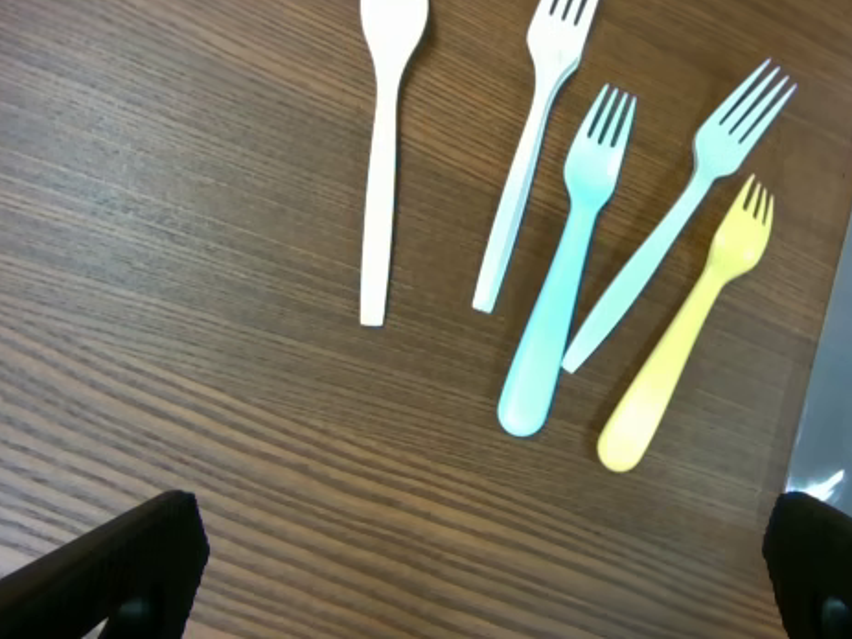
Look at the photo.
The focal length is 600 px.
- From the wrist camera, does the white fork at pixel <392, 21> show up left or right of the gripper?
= left
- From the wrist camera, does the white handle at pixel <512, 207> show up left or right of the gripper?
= right
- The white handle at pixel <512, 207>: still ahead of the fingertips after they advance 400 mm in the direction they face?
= nope
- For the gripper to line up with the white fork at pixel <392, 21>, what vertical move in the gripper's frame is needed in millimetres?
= up by 70
